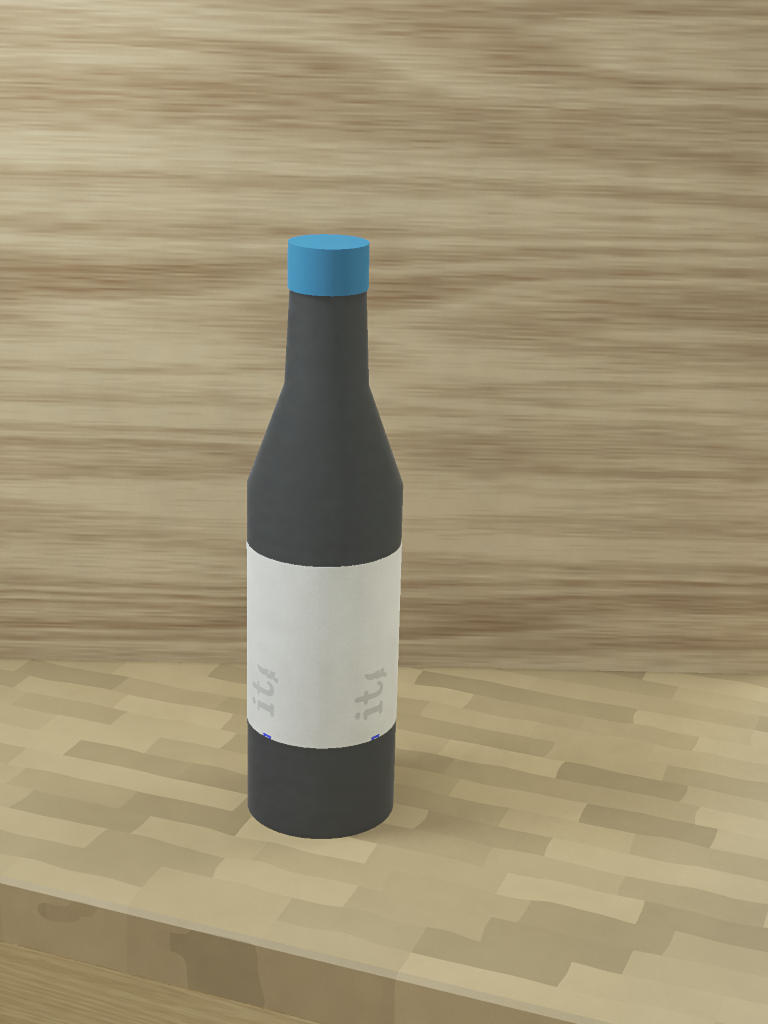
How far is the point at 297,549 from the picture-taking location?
63.3 centimetres

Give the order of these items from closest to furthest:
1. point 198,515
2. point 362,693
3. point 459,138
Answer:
1. point 362,693
2. point 459,138
3. point 198,515

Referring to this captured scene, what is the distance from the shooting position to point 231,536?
802mm

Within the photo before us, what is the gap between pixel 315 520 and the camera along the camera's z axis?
62.7 cm

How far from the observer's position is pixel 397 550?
2.141ft

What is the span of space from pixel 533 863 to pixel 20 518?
0.980 feet

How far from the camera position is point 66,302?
2.508ft

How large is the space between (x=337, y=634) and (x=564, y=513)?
192 millimetres

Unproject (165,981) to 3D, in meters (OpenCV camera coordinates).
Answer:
(-0.080, 0.172, 0.625)

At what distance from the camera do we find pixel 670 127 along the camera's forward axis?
0.740m

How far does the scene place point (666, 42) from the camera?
72.9 centimetres

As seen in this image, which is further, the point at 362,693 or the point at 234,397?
the point at 234,397

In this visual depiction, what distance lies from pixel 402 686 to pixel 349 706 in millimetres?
153

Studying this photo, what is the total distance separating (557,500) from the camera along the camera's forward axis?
0.797m

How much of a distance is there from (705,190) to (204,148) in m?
0.220

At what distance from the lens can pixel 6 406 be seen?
2.560ft

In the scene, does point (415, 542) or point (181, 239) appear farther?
point (415, 542)

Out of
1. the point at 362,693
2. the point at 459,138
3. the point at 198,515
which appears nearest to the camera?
the point at 362,693

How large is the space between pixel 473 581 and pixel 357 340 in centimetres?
21.5

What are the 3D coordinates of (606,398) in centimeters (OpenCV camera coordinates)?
(10.2, -5.2, 78.1)

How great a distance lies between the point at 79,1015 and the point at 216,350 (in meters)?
1.218

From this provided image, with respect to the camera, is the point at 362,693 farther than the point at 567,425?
No

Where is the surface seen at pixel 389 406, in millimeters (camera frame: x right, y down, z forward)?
(3, -48, 782)
